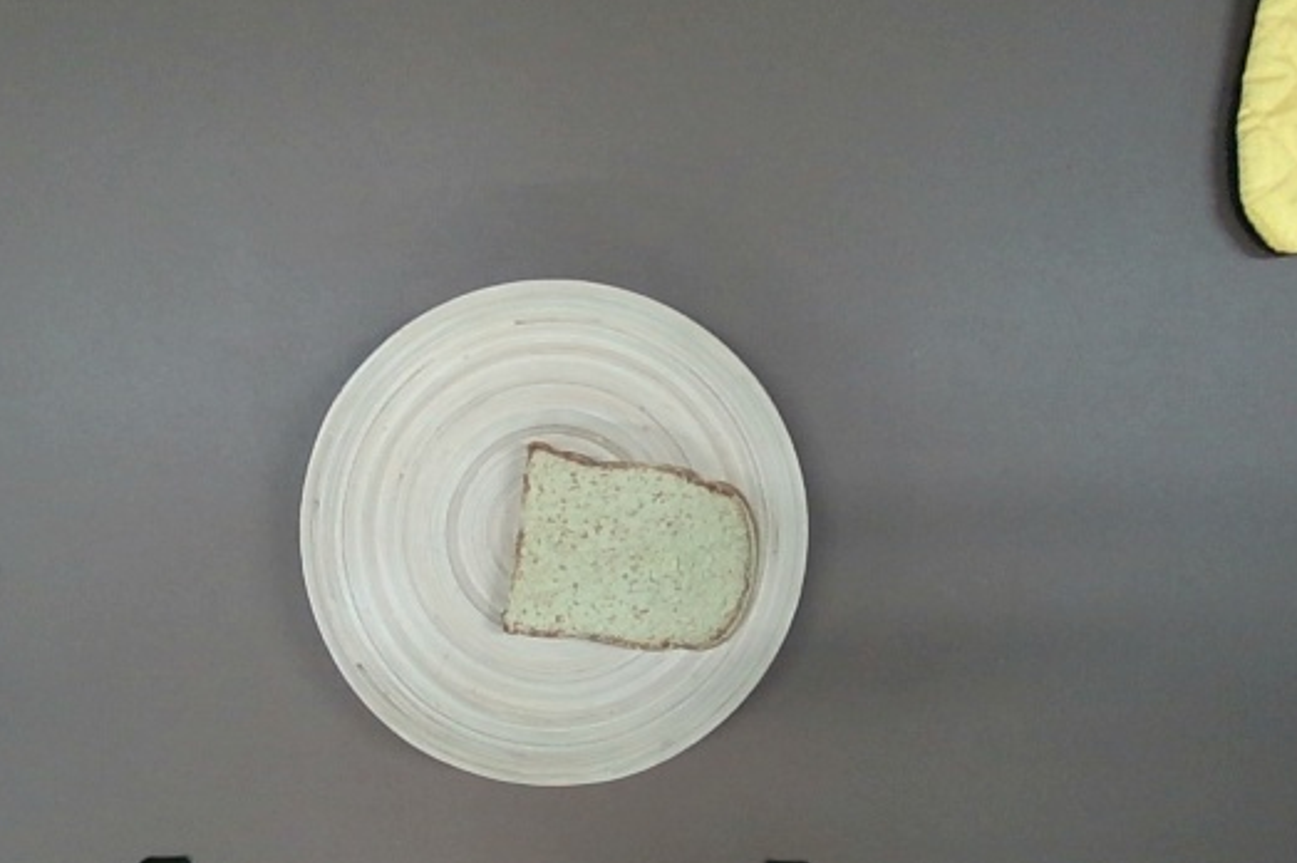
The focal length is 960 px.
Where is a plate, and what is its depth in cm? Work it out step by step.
Location: (598, 370)
Opposite edges: (301, 533), (807, 533)
Apparent size = 807 - 301 = 506 px
Real size ≈ 29.8 cm
Distance = focal length · real size / apparent size = 960 · 29.8 / 506 = 56.5 cm
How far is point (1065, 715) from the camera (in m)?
0.614
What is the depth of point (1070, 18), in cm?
55.9
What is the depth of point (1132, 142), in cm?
56.7
